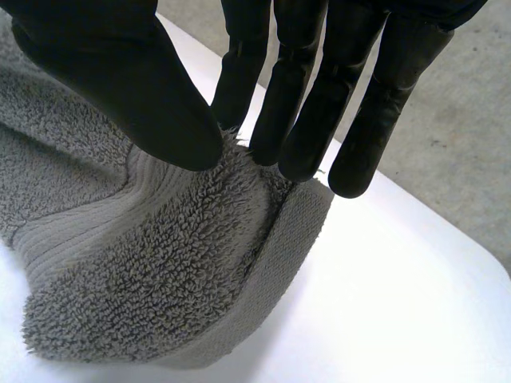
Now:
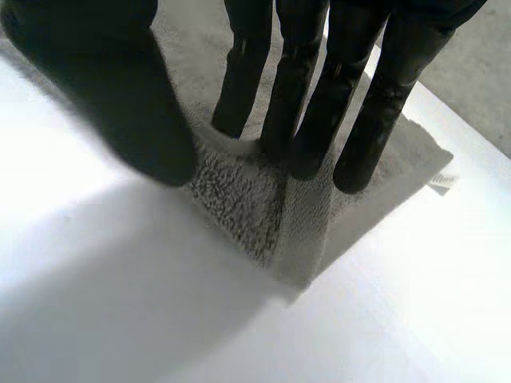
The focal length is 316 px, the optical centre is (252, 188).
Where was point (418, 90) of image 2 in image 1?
hidden
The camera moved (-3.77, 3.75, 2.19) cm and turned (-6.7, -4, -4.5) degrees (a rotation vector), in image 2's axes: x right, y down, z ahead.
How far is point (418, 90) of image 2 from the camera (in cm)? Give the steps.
Match in image 1: hidden, so can't triangulate
Estimated depth ≈ 56.1 cm
